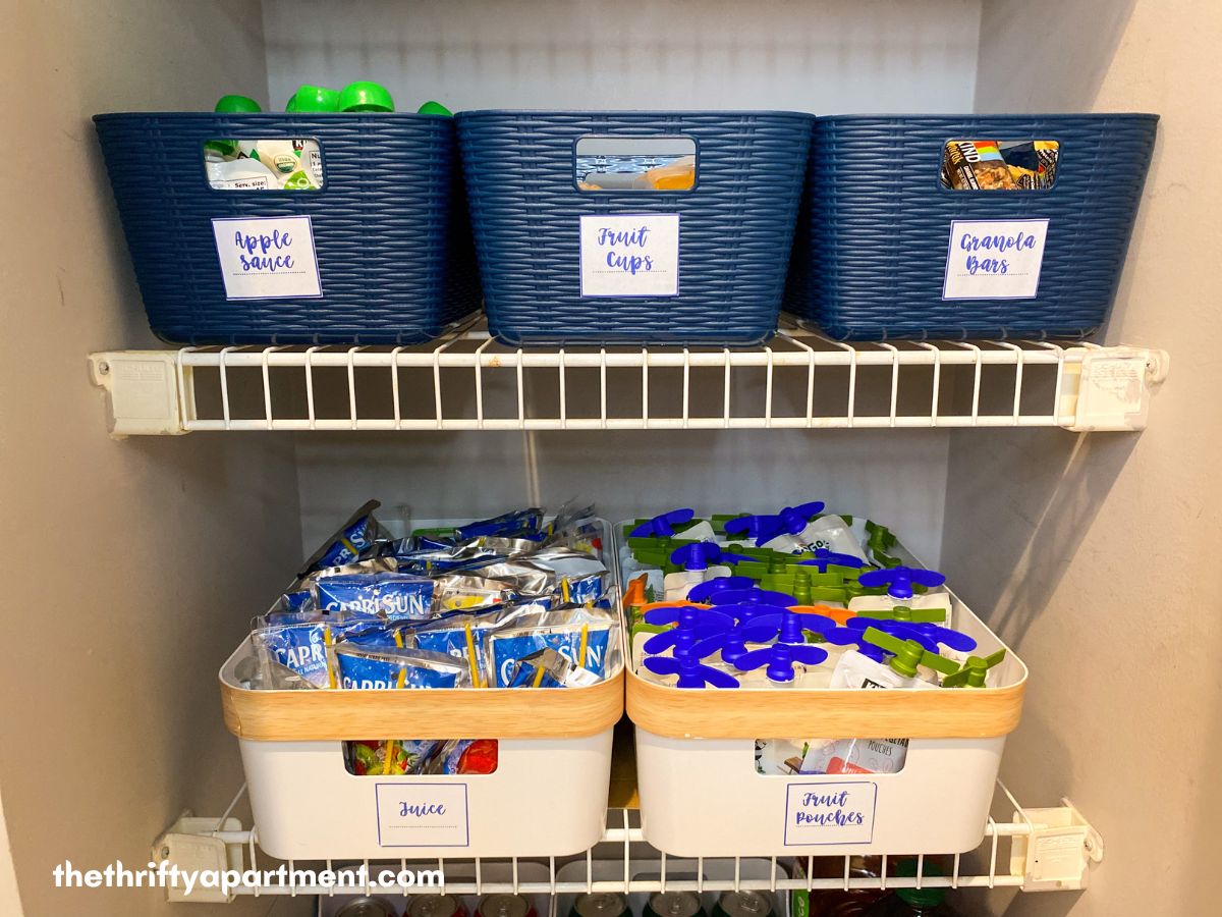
Question: Estimate the camera's range to the blue and white pouch wrapper located at (457,631).
1. 20 in
2. 51 in
3. 32 in
Answer: 3

Question: Give the 3D distance separating the blue plastic storage bin located at (347,215) and the white label card located at (268,257).
1. 2 in
2. 7 in
3. 1 in
4. 4 in
Answer: 1

Question: Please report the distance between the lens and the blue plastic storage bin located at (347,215).
1. 106 in
2. 30 in
3. 57 in
Answer: 2

Question: what is distance of the white label card located at (268,257) to the camera
1. 31 in
2. 16 in
Answer: 1

Question: Straight-line distance, pixel (923,144) to the blue and white pouch wrapper located at (457,631)?
1. 17 in
2. 8 in
Answer: 1

